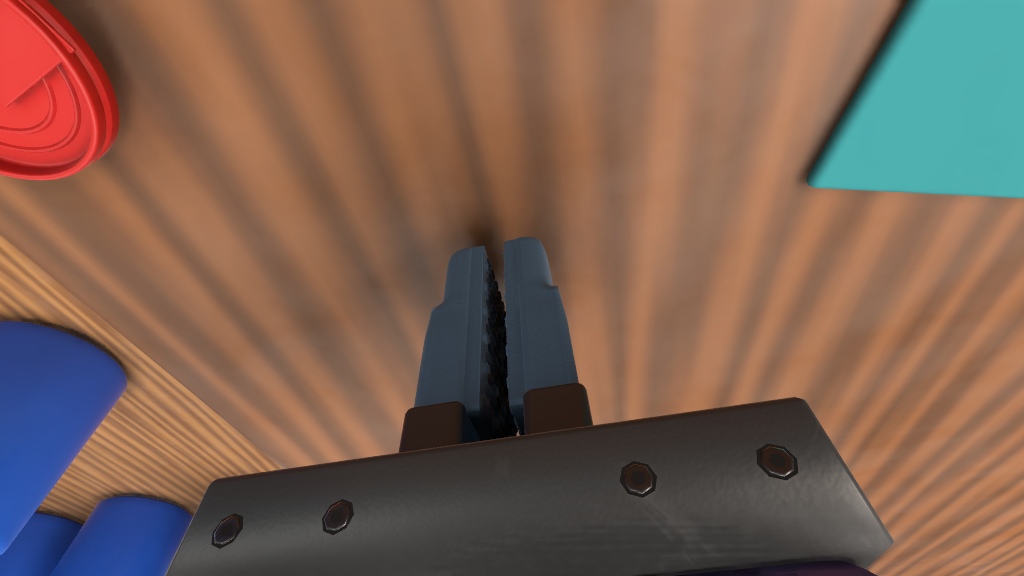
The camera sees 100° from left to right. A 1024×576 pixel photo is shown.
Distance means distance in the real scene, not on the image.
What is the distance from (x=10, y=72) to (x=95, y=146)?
0.057 ft

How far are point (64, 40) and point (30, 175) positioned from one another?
0.121ft

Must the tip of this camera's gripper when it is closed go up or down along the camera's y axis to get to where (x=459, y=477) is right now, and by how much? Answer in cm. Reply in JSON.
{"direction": "down", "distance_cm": 2.7}

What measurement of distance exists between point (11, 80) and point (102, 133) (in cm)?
1.6

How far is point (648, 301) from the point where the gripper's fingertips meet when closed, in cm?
5.7

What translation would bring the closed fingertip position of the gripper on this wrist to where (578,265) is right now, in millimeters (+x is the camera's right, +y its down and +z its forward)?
(23, -9, 14)

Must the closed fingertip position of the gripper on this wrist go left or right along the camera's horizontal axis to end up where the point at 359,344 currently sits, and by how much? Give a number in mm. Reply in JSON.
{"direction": "left", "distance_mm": 58}

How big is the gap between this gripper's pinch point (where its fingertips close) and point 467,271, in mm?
24

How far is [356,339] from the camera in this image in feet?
0.543

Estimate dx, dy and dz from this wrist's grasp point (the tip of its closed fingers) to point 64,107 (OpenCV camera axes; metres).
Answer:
(-0.097, -0.041, -0.036)

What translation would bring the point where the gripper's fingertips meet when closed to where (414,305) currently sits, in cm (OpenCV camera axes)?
(-3.4, 0.5, 2.3)

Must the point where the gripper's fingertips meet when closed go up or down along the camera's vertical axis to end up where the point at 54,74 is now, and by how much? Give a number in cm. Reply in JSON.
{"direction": "up", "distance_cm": 4.6}

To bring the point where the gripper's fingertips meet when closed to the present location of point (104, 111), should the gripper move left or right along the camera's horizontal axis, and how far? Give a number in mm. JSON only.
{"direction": "left", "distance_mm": 89}

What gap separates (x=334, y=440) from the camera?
213 mm

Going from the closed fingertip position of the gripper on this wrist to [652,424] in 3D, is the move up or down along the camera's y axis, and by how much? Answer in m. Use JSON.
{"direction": "down", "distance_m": 0.019}

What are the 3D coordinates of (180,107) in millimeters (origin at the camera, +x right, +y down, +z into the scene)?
(-82, -45, 107)

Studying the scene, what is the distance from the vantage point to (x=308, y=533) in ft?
0.204

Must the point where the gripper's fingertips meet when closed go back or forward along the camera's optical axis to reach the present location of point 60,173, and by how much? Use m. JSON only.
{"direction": "back", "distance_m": 0.030}

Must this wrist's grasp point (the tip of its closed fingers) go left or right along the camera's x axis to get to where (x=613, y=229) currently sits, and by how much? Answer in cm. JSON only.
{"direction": "right", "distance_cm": 3.3}

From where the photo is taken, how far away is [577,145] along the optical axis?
11.8cm
